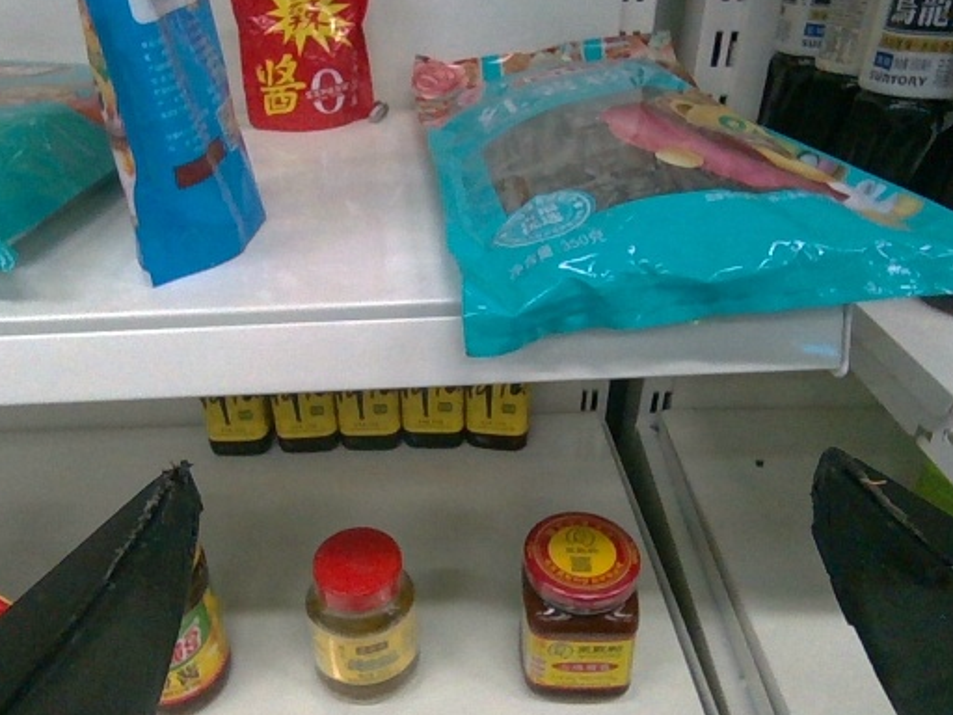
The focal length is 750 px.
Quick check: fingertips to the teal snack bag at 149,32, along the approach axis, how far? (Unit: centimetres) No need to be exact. ~23 centimetres
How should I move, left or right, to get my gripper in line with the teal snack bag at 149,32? left
